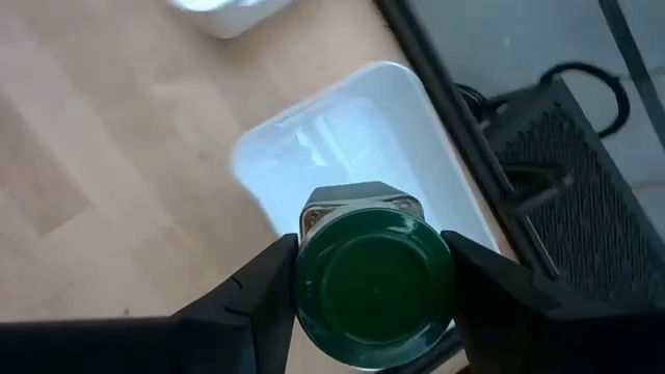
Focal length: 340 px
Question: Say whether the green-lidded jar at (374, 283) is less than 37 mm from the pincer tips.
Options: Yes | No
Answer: Yes

